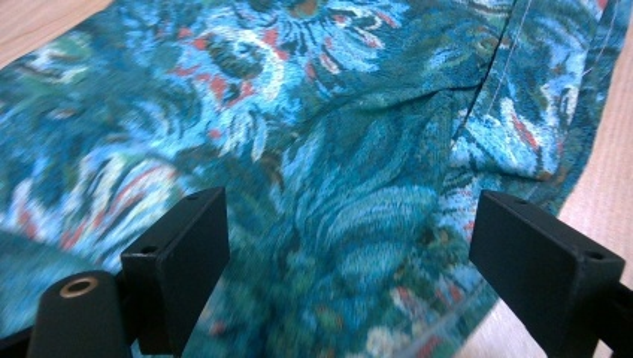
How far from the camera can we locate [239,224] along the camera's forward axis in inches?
4.76

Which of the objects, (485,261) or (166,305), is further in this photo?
(485,261)

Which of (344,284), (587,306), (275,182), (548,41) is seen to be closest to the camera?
(587,306)

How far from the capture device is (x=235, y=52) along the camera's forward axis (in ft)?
0.546

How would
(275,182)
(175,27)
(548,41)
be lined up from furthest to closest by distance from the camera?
(175,27), (548,41), (275,182)

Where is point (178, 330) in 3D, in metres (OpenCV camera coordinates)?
(-0.029, 0.032, 0.067)

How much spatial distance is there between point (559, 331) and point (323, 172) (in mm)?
85

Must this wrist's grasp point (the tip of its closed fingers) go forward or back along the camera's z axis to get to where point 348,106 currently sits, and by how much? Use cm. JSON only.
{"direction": "forward", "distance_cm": 3.1}

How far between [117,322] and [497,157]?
130 mm

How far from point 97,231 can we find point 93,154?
1.40 inches

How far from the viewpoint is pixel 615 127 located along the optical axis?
13.1 centimetres

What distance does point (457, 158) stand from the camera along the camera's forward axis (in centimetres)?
12.5

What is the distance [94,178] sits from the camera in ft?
0.416

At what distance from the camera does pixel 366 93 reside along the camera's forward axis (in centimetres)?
14.6

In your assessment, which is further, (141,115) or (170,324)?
(141,115)

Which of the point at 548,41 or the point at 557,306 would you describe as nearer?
the point at 557,306

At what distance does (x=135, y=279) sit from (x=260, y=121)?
0.094 m

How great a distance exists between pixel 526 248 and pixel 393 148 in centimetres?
6.6

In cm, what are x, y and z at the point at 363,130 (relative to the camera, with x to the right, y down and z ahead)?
(2.0, -2.0, 13.6)

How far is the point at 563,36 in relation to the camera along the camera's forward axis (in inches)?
5.96

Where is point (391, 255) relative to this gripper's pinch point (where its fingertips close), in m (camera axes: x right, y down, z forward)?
(0.015, 0.020, -0.003)

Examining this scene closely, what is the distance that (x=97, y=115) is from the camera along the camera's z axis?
145 millimetres

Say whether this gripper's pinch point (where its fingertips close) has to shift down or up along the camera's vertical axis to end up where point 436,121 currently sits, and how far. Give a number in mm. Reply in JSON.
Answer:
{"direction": "up", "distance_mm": 30}

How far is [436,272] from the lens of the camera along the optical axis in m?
0.108

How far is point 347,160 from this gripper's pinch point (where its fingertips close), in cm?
2.2

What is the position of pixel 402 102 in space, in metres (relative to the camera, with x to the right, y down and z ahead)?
(0.038, -0.033, 0.141)

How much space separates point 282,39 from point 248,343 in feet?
0.466
